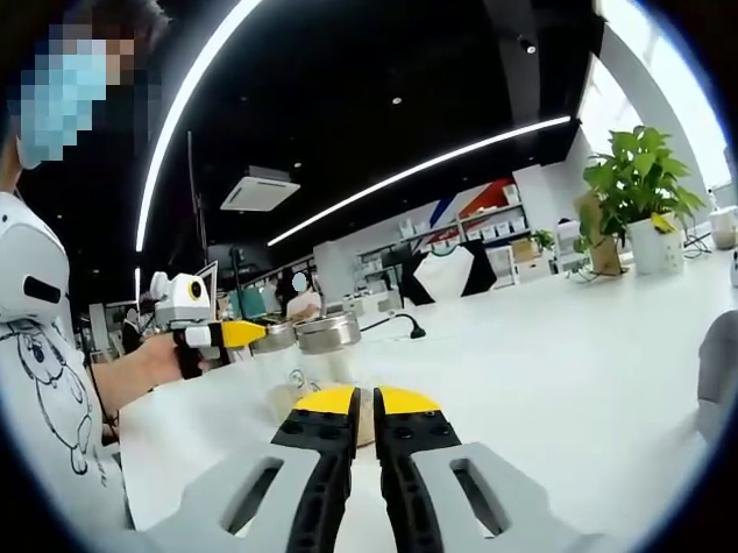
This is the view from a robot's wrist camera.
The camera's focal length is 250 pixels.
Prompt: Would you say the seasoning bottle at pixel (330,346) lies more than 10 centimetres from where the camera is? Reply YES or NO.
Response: YES.

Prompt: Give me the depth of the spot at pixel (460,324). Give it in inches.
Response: That's 22.6 inches.

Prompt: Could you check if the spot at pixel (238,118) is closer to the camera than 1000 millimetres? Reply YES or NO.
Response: NO.

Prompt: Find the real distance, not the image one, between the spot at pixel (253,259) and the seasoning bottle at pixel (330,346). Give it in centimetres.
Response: I get 228.9 centimetres.

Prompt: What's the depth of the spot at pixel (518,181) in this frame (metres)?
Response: 4.277 metres or so.

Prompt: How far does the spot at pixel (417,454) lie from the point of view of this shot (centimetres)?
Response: It's 5.1 centimetres away.

